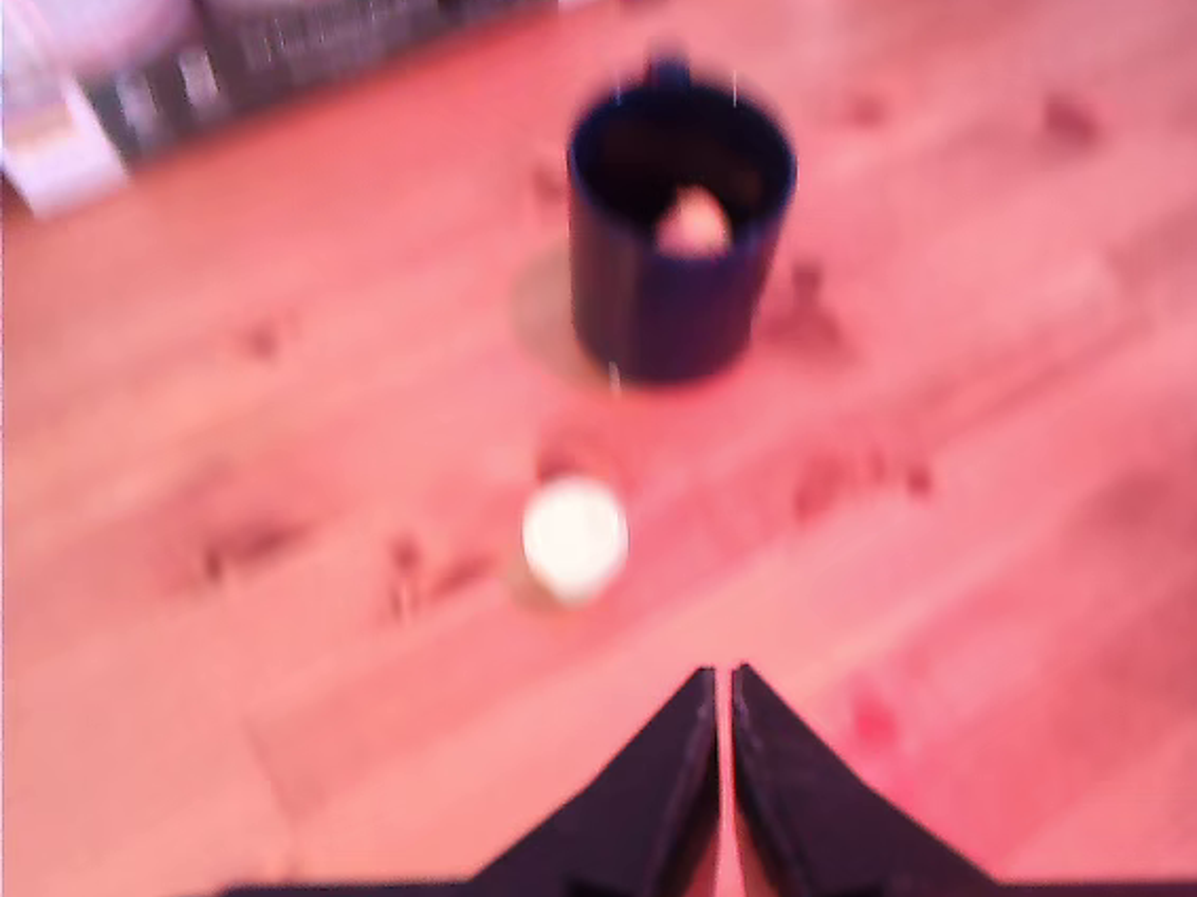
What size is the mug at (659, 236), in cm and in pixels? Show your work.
Physical size ≈ 12.0 cm
Edges: (618, 376), (707, 80)
Size in pixels = √((707 - 618)² + (376 - 80)²) = 309 px
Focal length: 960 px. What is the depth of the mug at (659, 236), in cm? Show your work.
Depth = focal length · physical size / size in pixels = 960 · 12.0 / 309 = 37.3 cm
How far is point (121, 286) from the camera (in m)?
0.405
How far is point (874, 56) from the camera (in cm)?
50.2
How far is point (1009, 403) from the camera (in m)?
0.426
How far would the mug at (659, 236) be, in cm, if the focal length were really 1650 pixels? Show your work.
Depth = focal length · physical size / size in pixels = 1650 · 12.0 / 309 = 64.1 cm
